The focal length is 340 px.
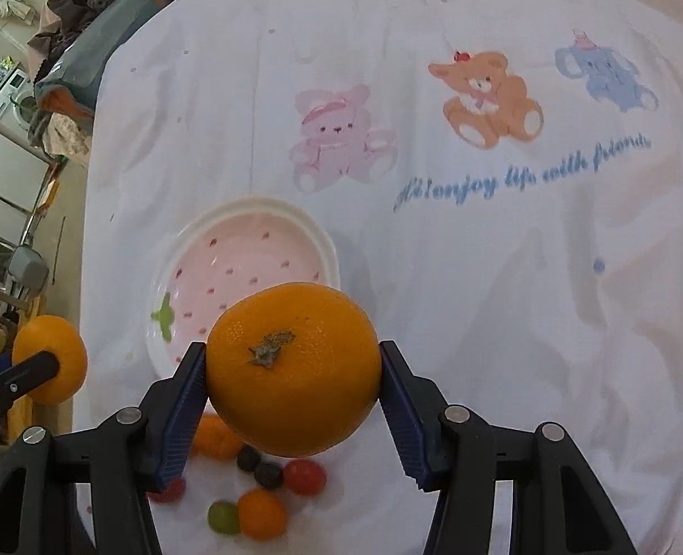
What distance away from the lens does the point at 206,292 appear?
31.8cm

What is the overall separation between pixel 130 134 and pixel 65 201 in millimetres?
1831

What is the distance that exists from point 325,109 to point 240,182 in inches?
4.93

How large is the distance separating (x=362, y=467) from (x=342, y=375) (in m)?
0.166

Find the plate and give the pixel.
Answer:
[250,219]

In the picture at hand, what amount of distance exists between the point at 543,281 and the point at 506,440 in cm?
18.6

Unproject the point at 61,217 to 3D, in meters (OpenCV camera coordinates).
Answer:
(-1.626, -0.341, 1.500)

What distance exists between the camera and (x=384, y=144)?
30.8cm

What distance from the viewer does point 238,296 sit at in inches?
12.14

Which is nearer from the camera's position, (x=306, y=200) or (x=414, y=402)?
(x=414, y=402)

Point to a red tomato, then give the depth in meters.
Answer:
[304,477], 0.213 meters

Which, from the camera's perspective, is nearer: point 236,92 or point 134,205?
point 134,205

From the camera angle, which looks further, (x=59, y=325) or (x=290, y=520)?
(x=290, y=520)

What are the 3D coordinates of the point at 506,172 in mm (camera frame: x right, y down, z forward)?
(143, -86, 259)

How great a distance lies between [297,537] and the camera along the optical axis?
20.4 centimetres

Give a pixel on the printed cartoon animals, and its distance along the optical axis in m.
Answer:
[474,108], 0.289 m

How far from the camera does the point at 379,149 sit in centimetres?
30.8

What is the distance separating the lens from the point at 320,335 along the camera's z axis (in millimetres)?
96

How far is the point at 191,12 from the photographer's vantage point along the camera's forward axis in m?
0.479

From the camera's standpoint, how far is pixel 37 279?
50.31 inches
